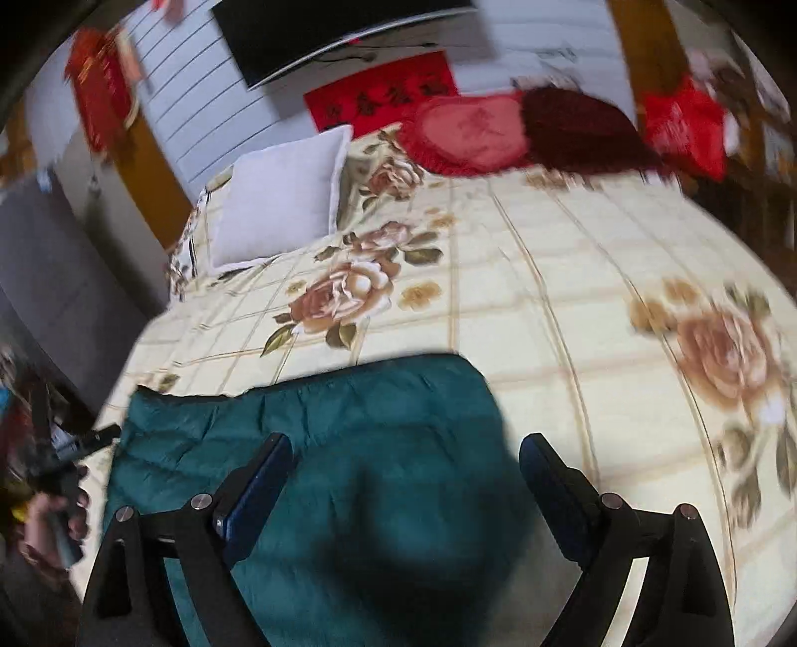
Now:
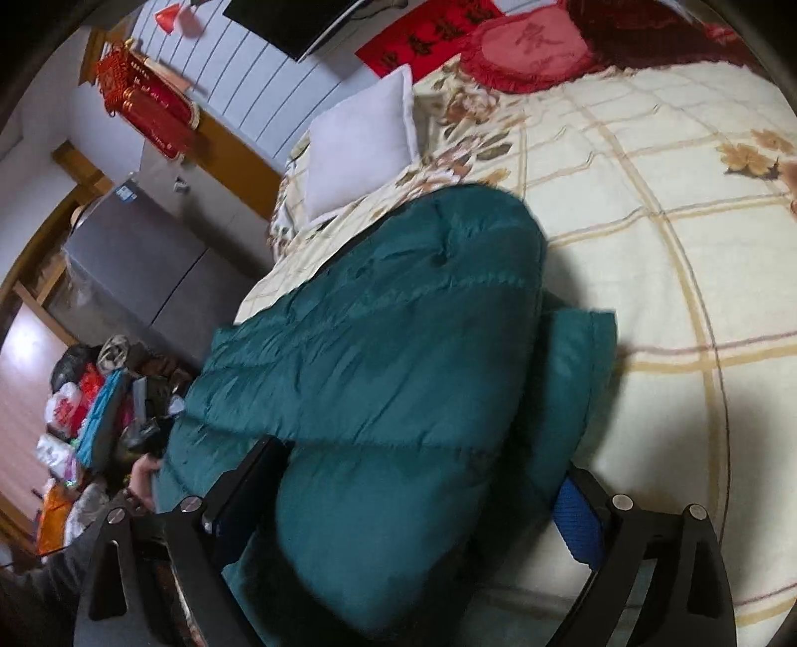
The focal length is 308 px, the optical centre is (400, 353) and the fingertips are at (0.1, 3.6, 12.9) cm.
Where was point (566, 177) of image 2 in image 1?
[496, 316]
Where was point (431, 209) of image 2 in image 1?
[416, 378]
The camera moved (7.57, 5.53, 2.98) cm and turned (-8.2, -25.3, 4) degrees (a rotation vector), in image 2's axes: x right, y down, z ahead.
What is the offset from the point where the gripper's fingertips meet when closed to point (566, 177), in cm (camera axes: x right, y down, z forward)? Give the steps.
In image 1: (496, 316)
Lens distortion: too large to triangulate
Depth by eye ≈ 19.5 cm
Right of the camera ≈ 13.6 cm
Down from the camera ≈ -14.4 cm
From the fingertips = (right, down, depth) - fingertips = (13.6, -14.4, 19.5) - (0.1, 3.6, 12.9) = (13.5, -18.0, 6.6) cm
If I closed now, would that point be between the fingertips? no
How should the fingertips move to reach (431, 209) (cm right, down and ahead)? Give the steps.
In image 1: (416, 378)
Lens distortion: small
Without the rotation = (416, 378) rotated by (8.2, 25.3, -4) degrees = (566, 327)
Disparity in x = 566 - 431 = 135 px
Pixels from centre = 566 - 400 = 166 px
Depth = (focal length · move right - pixels from centre · move ahead) / disparity = (308 · 7.57 - 166 · 2.98) / 135 = (2331.56 - 494.68) / 135 = 1836.88 / 135 = 13.6 cm
Right of the camera ≈ 1.5 cm
Down from the camera ≈ -6.9 cm
From the fingertips = (right, down, depth) - fingertips = (1.5, -6.9, 13.6) - (0.1, 3.6, 12.9) = (1.4, -10.5, 0.7) cm
If I closed now, would that point be between the fingertips? no
